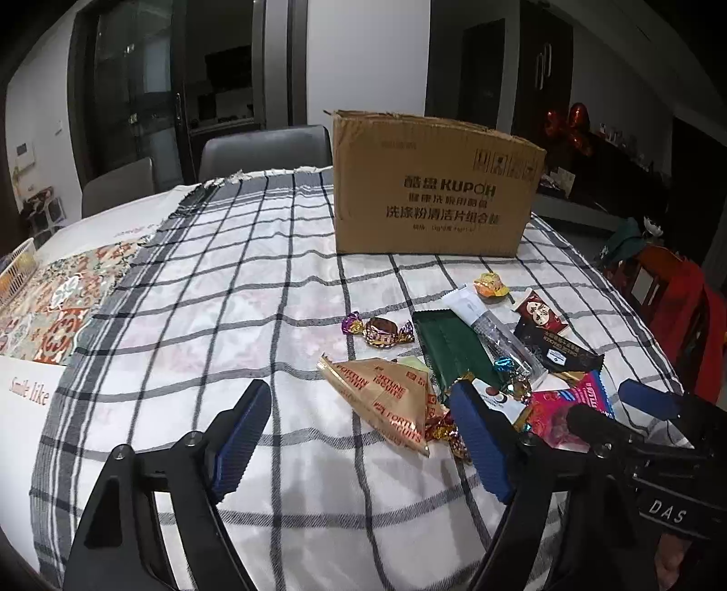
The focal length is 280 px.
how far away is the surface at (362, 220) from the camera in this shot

The depth is 27.9 cm.

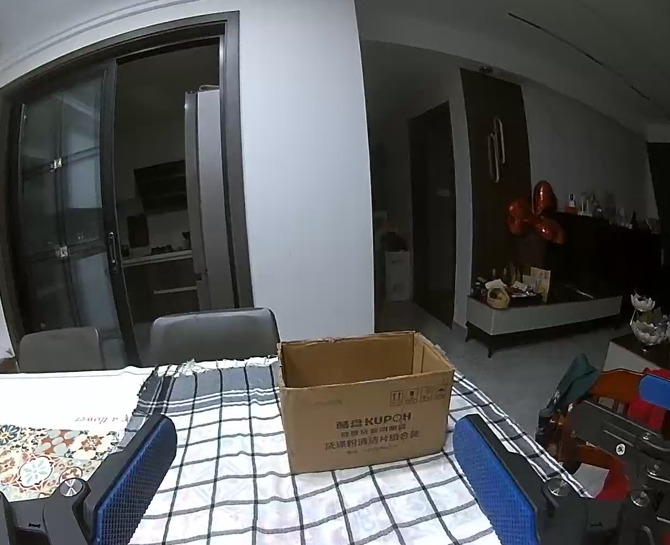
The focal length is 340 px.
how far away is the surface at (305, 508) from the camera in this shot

The depth is 35.1 cm.

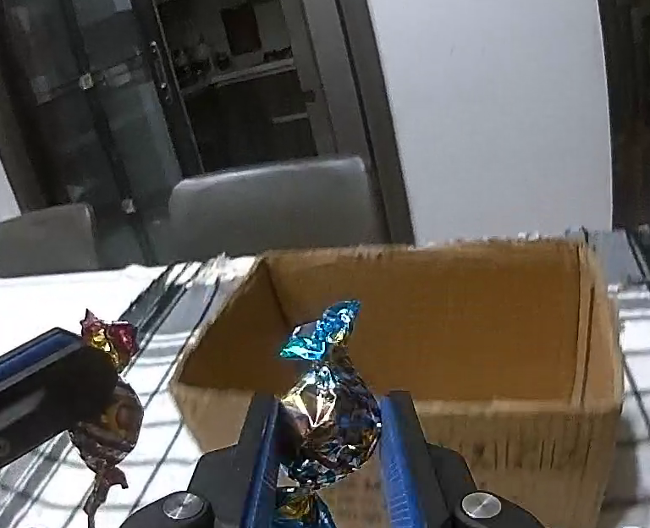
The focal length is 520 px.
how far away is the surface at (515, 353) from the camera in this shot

The depth is 35.8 cm.

